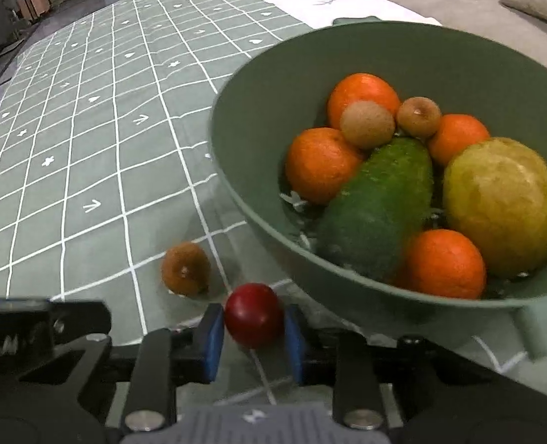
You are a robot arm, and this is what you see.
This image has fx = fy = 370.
Prompt: Estimate depth: the red fruit at (x=254, y=314). A rough figure will do.
Response: 13cm.

Prompt: Find a brown fruit. Give the pixel, then the depth in cm.
Response: (x=185, y=270), 18cm

Prompt: the spot at pixel (x=8, y=24) vs the spot at pixel (x=279, y=138), which is further away
Response: The spot at pixel (x=8, y=24).

Prompt: Is the spot at pixel (x=105, y=342) more in the foreground than the spot at pixel (x=286, y=126)?
Response: Yep.

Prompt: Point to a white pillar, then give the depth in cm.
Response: No white pillar in view.

